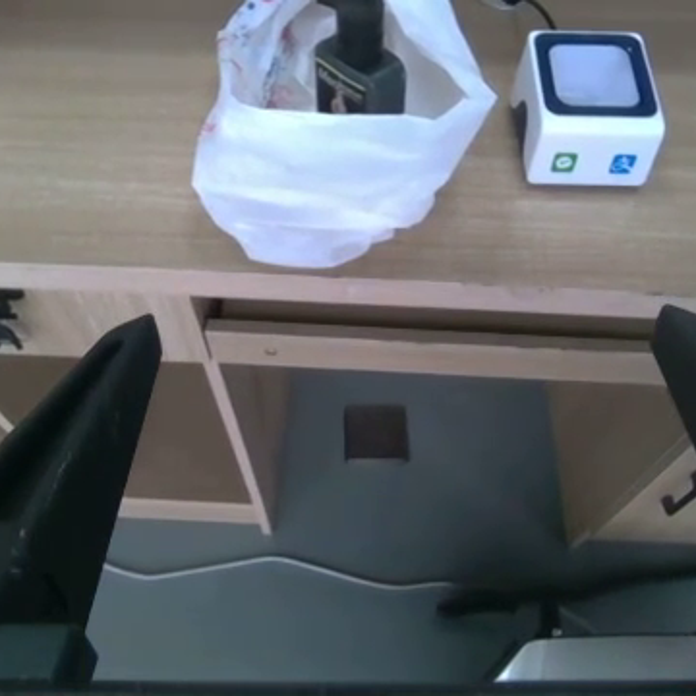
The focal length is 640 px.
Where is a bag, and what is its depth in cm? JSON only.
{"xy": [304, 165], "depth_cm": 36.8}
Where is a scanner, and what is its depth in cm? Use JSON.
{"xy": [594, 107], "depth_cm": 45.4}
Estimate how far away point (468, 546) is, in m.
1.033
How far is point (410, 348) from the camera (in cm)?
53.0
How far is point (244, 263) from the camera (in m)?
0.438
